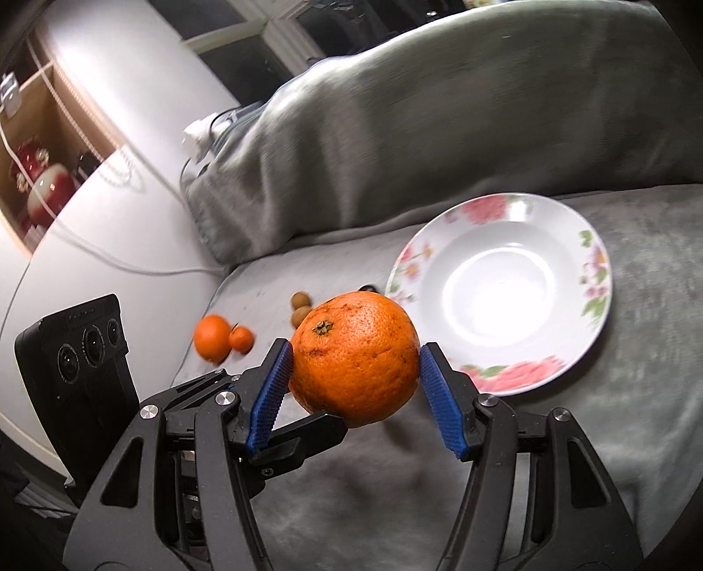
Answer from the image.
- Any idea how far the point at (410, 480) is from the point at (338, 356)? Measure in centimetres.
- 11.7 cm
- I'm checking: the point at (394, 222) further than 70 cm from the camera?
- Nope
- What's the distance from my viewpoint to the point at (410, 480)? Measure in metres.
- 0.140 m
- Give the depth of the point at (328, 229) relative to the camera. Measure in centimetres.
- 39.9 cm
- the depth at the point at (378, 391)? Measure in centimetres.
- 10.3 cm
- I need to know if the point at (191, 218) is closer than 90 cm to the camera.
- Yep
